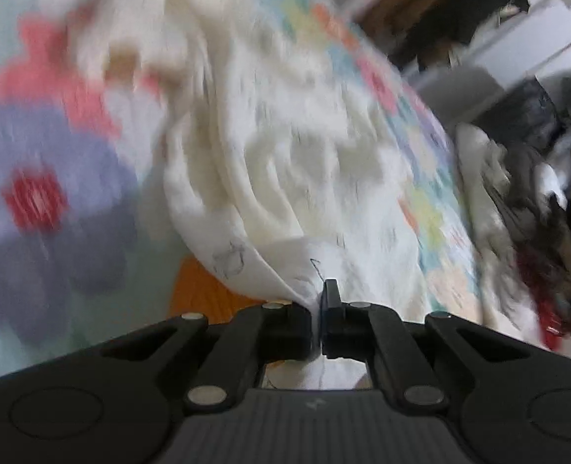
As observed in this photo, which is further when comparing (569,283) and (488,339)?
(569,283)

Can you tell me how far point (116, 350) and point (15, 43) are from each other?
11.22 inches

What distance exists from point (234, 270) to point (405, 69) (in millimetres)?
1303

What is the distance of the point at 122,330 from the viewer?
0.206 m

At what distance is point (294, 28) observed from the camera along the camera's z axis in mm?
599

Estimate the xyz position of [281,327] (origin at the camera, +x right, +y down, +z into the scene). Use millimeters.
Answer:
(-1, 27, 105)

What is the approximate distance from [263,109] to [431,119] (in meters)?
0.792

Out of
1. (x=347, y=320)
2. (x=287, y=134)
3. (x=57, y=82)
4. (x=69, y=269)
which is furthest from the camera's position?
(x=287, y=134)

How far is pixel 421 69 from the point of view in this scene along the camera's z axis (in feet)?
3.952

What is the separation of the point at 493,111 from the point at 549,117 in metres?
0.261

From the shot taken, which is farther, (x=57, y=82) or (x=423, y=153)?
(x=423, y=153)

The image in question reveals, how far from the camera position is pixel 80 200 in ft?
0.714

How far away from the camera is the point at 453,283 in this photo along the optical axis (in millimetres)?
553

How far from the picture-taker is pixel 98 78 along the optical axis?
0.259 metres

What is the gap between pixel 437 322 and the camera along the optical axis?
3.56 inches

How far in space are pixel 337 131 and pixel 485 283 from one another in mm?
436

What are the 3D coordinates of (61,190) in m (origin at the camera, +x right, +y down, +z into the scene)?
(-0.146, -0.024, 0.210)

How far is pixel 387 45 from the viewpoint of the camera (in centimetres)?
117.5

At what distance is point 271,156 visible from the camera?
352mm

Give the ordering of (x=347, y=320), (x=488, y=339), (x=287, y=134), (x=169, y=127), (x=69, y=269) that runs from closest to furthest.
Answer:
(x=488, y=339), (x=347, y=320), (x=69, y=269), (x=169, y=127), (x=287, y=134)

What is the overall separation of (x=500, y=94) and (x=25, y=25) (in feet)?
5.074

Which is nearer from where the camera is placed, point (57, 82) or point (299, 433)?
point (299, 433)

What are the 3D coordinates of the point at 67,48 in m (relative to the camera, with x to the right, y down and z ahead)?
(-0.188, -0.149, 0.248)
